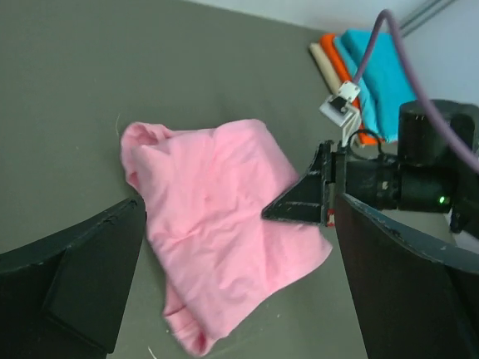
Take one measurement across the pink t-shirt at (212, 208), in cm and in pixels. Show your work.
True span ≈ 23.1 cm
Opposite edges: (175, 130), (258, 304)
Span in the image = √((258 − 175)² + (304 − 130)²) = 193 px
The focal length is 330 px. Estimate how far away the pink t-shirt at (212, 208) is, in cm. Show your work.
Depth = focal length × true span / span in the image = 330 × 23.1 / 193 = 39.5 cm
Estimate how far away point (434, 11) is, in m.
0.732
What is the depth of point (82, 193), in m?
0.353
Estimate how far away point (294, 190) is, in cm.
40.2
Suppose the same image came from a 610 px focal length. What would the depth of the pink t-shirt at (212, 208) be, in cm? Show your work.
Depth = focal length × true span / span in the image = 610 × 23.1 / 193 = 73.0 cm
